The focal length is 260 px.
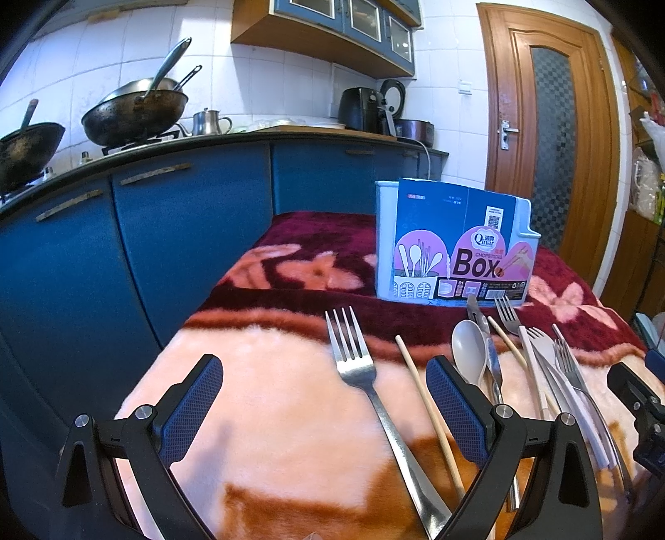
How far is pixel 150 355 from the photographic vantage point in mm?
490

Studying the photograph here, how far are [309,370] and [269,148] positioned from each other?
0.567 metres

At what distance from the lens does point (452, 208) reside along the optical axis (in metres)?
0.203

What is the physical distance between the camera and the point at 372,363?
17.5 centimetres

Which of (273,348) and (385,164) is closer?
(273,348)

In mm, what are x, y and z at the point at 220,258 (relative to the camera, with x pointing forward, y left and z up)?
(565, 250, 60)

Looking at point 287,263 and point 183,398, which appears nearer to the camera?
point 183,398

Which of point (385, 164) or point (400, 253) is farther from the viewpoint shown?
point (385, 164)

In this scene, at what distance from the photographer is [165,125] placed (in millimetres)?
493

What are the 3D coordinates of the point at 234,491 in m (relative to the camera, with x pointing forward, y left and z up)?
(0.094, 0.048, -0.107)

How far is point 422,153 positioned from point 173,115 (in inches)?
43.76

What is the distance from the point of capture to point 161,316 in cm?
49.1

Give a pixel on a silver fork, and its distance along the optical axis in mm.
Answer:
(361,374), 167 mm

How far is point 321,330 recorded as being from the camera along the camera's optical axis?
0.209 metres

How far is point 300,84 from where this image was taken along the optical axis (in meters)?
1.021

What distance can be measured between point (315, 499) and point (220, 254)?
0.556 metres

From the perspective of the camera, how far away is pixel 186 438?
69mm

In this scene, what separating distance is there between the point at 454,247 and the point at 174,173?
501 mm
